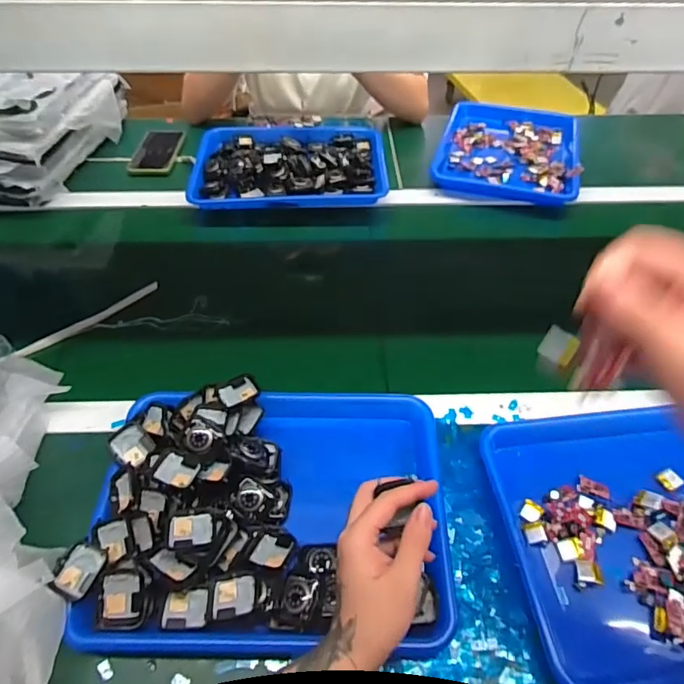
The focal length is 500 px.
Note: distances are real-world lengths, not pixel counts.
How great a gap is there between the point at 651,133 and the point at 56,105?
1.258 meters

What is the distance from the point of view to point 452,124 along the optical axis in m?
1.002

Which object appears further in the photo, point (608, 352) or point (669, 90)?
point (669, 90)

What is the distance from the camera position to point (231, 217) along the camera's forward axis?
83.9cm

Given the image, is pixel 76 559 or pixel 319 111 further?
pixel 319 111

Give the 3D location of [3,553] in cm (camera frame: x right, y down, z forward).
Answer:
(-26.2, 16.4, 38.6)

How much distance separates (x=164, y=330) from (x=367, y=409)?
11.89 inches

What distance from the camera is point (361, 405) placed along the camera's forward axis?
1.817ft

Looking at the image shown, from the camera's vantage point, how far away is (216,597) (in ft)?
1.405

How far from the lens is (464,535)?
0.482m

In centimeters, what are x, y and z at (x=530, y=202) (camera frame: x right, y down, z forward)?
(31.3, -23.2, 82.7)

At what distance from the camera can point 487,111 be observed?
3.317ft

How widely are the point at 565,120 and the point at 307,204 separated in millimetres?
551

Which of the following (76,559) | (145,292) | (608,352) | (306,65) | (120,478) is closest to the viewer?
(608,352)

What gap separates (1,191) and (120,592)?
70.0cm

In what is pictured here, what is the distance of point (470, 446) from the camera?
0.555m

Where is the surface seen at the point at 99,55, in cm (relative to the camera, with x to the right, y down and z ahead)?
(-14.7, -17.4, 30.3)

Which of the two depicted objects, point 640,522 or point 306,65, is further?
point 640,522

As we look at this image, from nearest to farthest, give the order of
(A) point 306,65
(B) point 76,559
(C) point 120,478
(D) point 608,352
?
(D) point 608,352 → (A) point 306,65 → (B) point 76,559 → (C) point 120,478

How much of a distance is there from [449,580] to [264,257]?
0.743 meters

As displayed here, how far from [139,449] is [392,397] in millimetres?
270

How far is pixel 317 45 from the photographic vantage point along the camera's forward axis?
310 millimetres

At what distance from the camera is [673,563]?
1.492 ft
